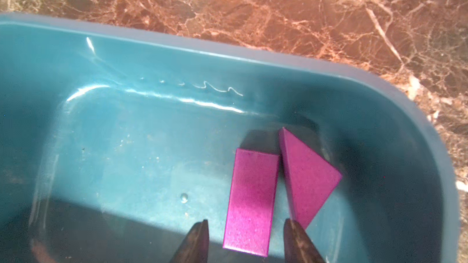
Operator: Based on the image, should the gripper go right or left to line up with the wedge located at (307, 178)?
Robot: Right
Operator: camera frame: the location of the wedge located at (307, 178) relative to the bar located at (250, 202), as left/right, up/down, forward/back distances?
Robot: 1.2 inches to the right, 0.6 inches up and 0.3 inches back
